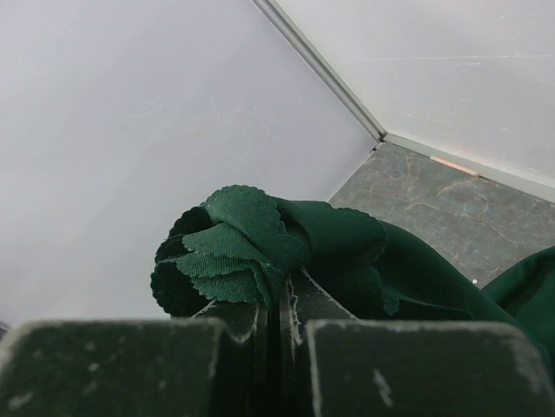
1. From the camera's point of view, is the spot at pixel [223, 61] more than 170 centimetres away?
no
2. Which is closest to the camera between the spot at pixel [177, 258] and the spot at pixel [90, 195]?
It's the spot at pixel [177, 258].
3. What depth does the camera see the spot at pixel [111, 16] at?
Approximately 77.0 centimetres.
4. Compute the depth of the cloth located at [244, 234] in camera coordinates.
It's about 11.0 centimetres away.
